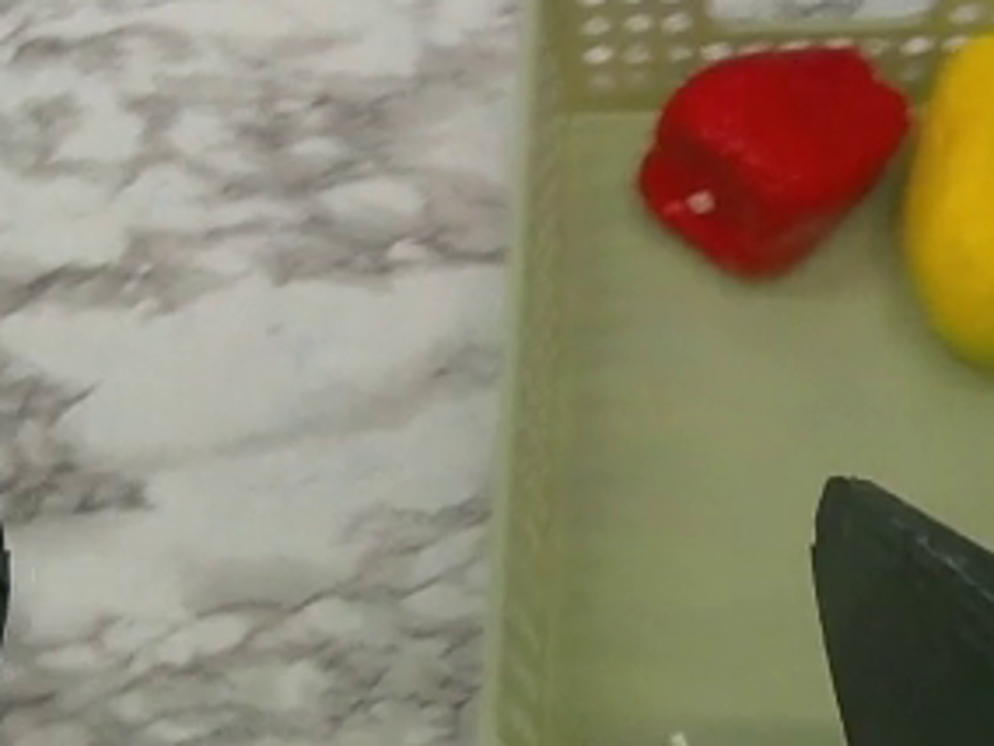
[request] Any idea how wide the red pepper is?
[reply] ~89 mm.
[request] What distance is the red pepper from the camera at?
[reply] ~465 mm.
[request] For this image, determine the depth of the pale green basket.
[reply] ~492 mm.
